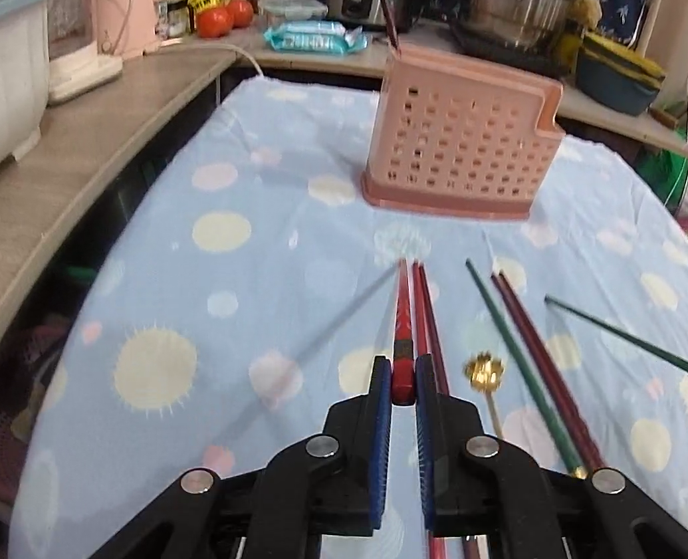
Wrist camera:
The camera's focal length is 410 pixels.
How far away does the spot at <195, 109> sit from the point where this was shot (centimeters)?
53.4 centimeters
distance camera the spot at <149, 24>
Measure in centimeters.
55.7 centimeters
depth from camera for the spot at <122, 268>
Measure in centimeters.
30.2 centimeters
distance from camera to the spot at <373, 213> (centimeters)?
38.1 centimeters
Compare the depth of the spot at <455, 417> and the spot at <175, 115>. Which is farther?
the spot at <175, 115>
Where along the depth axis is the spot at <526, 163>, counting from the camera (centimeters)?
36.0 centimeters
